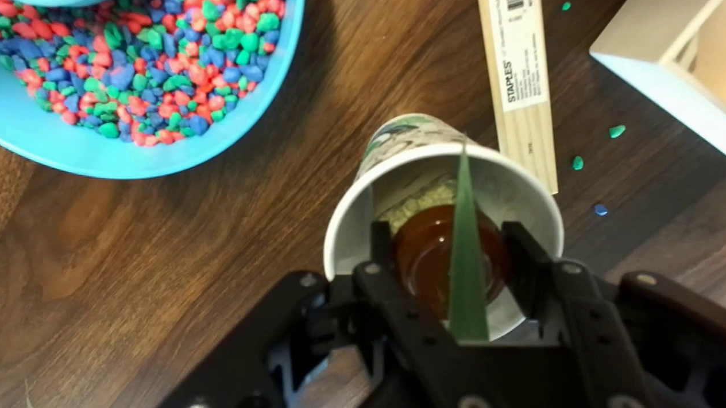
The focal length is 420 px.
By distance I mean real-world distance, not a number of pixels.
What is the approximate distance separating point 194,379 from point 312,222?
0.192 m

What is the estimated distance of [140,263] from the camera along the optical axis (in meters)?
0.288

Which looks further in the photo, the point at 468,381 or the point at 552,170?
the point at 552,170

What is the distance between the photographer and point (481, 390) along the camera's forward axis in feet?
0.236

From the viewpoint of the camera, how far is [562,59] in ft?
0.755

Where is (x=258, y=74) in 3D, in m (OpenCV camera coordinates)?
(-0.046, -0.056, 0.184)

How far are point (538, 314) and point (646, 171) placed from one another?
18.1 cm

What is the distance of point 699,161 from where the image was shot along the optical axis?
10.06 inches

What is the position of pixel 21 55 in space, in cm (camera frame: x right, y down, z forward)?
(-15.8, -6.9, 19.7)

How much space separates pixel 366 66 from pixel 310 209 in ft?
0.312

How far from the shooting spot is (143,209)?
271mm

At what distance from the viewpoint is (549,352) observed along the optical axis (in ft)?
0.307

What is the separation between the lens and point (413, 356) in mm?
83

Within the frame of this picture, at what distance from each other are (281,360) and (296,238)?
0.614 ft

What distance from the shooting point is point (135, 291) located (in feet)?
0.977

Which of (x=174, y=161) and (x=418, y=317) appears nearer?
(x=418, y=317)

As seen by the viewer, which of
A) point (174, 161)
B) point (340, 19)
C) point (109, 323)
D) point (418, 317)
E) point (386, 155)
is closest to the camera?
point (418, 317)

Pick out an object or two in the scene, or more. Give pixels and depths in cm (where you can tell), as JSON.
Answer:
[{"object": "green leaf-like strip", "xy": [467, 272]}, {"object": "bottle", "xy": [420, 267], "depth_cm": 14.9}]
